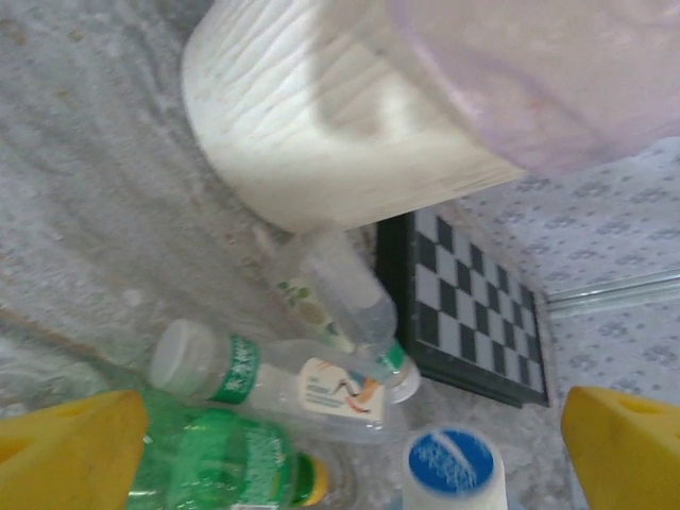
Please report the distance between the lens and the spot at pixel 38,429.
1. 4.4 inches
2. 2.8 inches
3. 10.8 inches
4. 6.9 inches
2
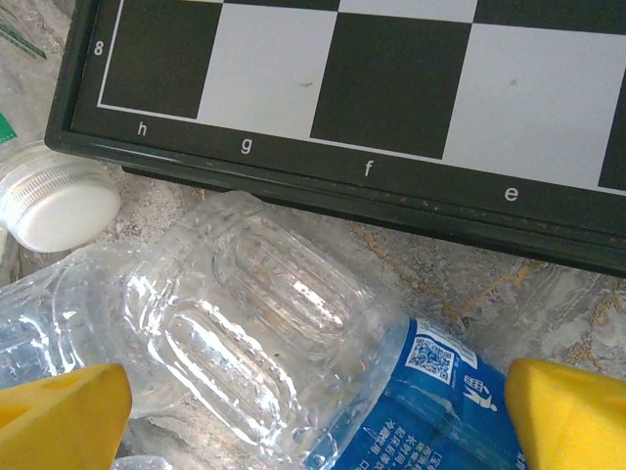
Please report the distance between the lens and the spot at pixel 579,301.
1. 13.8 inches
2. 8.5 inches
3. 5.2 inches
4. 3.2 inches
3
